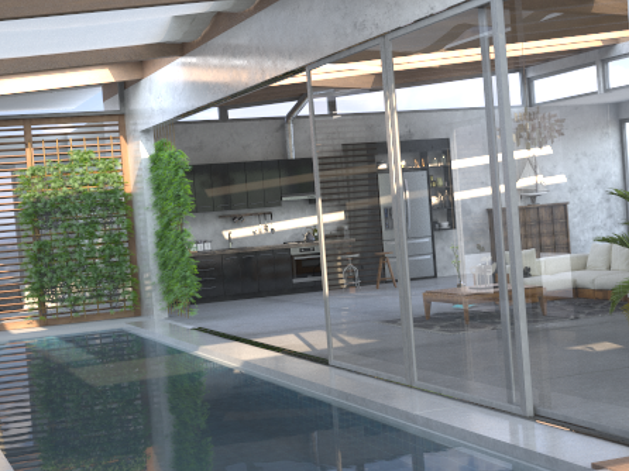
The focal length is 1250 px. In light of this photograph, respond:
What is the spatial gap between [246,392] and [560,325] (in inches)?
144

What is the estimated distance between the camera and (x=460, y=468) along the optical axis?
22.7 feet

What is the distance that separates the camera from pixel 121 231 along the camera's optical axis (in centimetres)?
1900

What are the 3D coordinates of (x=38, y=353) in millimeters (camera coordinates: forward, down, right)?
(15319, 1425, -3331)

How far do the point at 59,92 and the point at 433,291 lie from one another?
10983 mm

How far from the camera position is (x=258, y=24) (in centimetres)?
1251

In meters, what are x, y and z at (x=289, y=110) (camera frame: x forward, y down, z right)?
(21.65, -2.16, -0.42)

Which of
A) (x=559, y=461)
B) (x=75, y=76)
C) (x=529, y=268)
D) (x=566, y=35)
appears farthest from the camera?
(x=75, y=76)

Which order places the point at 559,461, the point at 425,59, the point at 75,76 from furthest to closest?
the point at 75,76 → the point at 425,59 → the point at 559,461

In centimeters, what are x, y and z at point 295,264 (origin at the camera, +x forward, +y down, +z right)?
(2116, 49, -32)

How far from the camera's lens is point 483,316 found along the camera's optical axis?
27.7 ft

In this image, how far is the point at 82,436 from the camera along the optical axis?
906cm

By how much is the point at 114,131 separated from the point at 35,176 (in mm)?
1407

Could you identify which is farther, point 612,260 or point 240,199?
point 240,199

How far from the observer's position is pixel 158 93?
1689 cm

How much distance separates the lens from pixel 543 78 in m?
7.58

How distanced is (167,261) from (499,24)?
10.5 meters

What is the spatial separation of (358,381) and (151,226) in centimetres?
863

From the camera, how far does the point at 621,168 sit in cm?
688

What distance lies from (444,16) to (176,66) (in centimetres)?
771

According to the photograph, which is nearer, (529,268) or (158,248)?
(529,268)

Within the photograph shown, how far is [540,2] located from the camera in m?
7.54

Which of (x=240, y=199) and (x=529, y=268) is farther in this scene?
(x=240, y=199)
